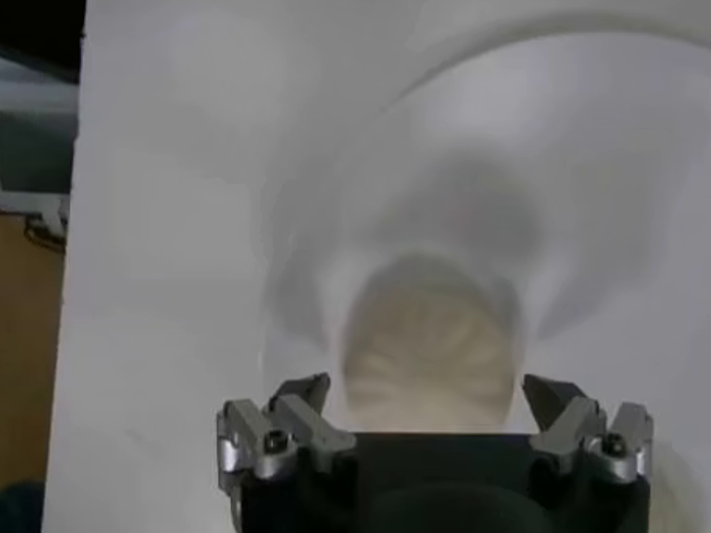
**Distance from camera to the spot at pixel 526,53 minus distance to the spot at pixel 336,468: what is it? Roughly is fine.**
about 0.09 m

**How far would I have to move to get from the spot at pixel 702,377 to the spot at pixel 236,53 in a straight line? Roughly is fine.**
about 0.28 m

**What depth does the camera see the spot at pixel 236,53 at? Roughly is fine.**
about 0.27 m

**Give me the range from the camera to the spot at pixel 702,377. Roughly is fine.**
about 0.23 m

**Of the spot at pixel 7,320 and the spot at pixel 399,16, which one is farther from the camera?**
the spot at pixel 7,320

